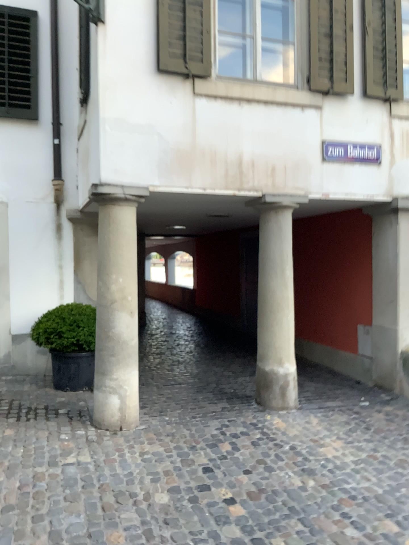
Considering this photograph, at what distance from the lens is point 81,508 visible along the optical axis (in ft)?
9.14

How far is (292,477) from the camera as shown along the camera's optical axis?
3.22m

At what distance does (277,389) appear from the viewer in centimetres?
469

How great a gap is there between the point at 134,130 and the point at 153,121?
205 millimetres

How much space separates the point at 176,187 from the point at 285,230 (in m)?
1.23

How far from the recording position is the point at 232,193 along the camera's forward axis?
4.55m

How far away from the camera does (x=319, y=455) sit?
3.56 metres

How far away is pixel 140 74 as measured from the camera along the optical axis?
4211 mm

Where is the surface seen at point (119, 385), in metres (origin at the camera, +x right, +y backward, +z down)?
(-0.76, -4.14, 1.07)

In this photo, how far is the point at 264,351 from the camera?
4762 mm

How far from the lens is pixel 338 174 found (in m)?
4.92

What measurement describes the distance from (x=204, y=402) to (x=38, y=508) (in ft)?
7.30

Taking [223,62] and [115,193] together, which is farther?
[223,62]

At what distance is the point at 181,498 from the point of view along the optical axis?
294 cm

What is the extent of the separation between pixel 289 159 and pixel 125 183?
5.71 ft

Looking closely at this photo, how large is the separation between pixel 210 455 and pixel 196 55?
3598 millimetres

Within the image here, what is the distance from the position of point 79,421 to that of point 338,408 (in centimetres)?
256

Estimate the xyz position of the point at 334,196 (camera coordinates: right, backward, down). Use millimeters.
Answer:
(1392, -4875, -752)

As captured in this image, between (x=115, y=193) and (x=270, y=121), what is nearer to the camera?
(x=115, y=193)

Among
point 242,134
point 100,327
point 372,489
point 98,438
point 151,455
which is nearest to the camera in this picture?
point 372,489

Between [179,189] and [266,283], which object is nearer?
[179,189]

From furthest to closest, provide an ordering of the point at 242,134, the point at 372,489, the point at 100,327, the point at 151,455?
the point at 242,134 → the point at 100,327 → the point at 151,455 → the point at 372,489

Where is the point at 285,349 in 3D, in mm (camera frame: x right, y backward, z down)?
(847, -4742, 855)
